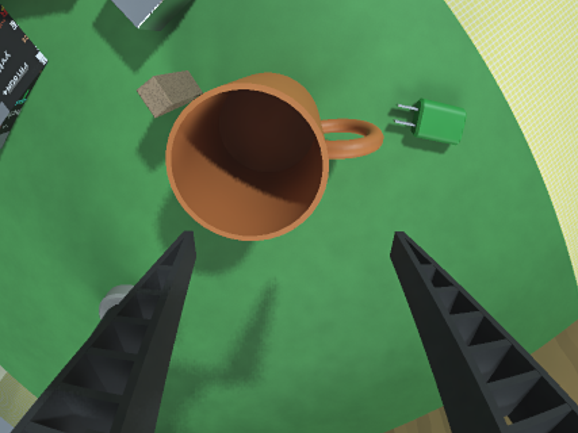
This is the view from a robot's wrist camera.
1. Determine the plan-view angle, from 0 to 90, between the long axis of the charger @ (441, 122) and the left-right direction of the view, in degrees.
About 8 deg.
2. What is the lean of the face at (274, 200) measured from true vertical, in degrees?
About 0 deg.
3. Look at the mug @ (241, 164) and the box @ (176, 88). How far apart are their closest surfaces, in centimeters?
About 1.6 cm.
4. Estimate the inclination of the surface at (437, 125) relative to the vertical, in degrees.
About 90 deg.
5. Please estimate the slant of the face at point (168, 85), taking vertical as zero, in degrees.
About 1 deg.
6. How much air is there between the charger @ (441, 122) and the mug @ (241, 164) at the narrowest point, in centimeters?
About 3.6 cm.
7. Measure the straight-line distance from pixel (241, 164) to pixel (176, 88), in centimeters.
About 8.7 cm.
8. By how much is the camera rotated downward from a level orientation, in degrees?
About 64 deg.
